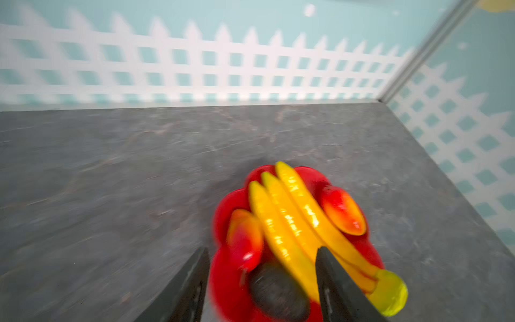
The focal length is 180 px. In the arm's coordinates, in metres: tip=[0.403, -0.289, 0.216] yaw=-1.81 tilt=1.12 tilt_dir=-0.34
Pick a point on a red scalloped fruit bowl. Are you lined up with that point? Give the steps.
Red scalloped fruit bowl: at (235, 306)
Going straight down, the gripper lands at: (230, 285)
Offset right in the picture ~ 0.007 m
Offset up in the picture ~ -0.020 m
Picture right, in the arm's axes = (cos(yaw), sin(yaw)) = (cos(-1.81), sin(-1.81)) = (-0.237, -0.972)
Picture up, in the arm's axes = (-sin(yaw), cos(yaw)) = (0.972, -0.237)
Move = offset right * picture right + offset up * picture up = 0.007 * (-0.237, -0.972) + (-0.020) * (0.972, -0.237) = (-0.021, -0.002) m
Target = tip + move = (0.403, -0.289) + (-0.021, -0.002) = (0.382, -0.291) m
Distance to move = sqrt((-0.021)**2 + (-0.002)**2) = 0.021 m
Lined up (within 0.02 m)? 0.021 >= 0.02, so no
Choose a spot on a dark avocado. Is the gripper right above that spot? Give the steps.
Dark avocado: at (278, 295)
Going straight down, the gripper lands at: (230, 285)
Offset right in the picture ~ 0.055 m
Offset up in the picture ~ -0.010 m
Picture right, in the arm's axes = (cos(yaw), sin(yaw)) = (cos(-1.81), sin(-1.81)) = (-0.237, -0.972)
Picture up, in the arm's axes = (-sin(yaw), cos(yaw)) = (0.972, -0.237)
Move = offset right * picture right + offset up * picture up = 0.055 * (-0.237, -0.972) + (-0.010) * (0.972, -0.237) = (-0.023, -0.051) m
Target = tip + move = (0.403, -0.289) + (-0.023, -0.051) = (0.380, -0.340) m
Distance to move = sqrt((-0.023)**2 + (-0.051)**2) = 0.056 m
Lined up (within 0.02 m)? 0.056 >= 0.02, so no
